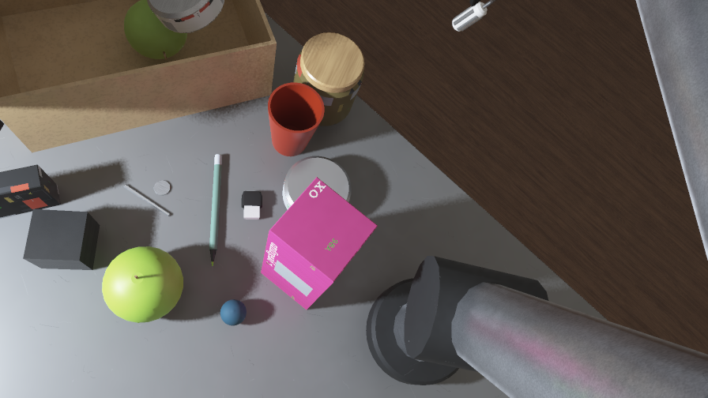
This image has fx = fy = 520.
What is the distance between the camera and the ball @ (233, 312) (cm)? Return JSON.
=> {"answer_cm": 59}
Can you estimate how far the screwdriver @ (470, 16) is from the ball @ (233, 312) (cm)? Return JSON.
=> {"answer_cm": 48}
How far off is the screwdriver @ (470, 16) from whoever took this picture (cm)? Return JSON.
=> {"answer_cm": 69}
